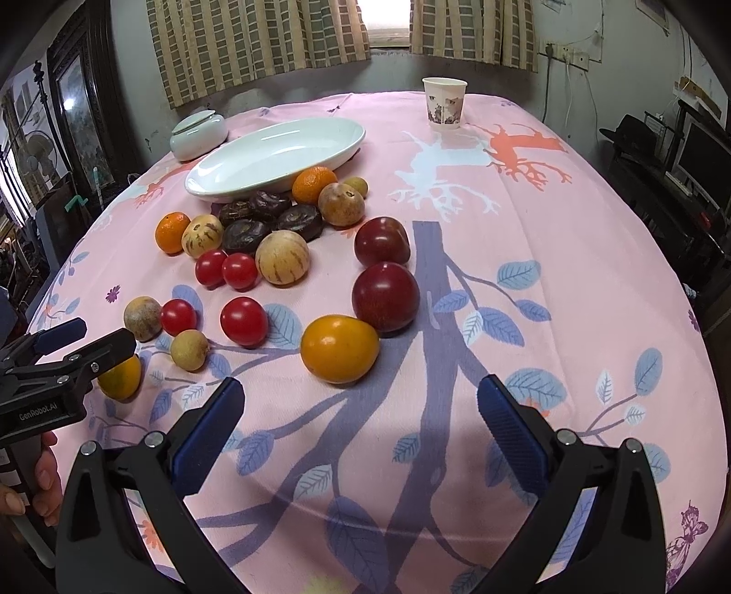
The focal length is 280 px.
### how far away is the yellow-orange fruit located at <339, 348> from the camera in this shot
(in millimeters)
Roughly 136mm

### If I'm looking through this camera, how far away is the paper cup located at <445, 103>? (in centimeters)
Roughly 34.7cm

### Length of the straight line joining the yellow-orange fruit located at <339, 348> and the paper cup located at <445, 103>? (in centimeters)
Roughly 41.4cm

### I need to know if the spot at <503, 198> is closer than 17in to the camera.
Yes

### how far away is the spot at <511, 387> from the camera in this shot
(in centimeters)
Roughly 13.7cm

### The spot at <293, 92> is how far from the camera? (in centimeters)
Roughly 92.1cm

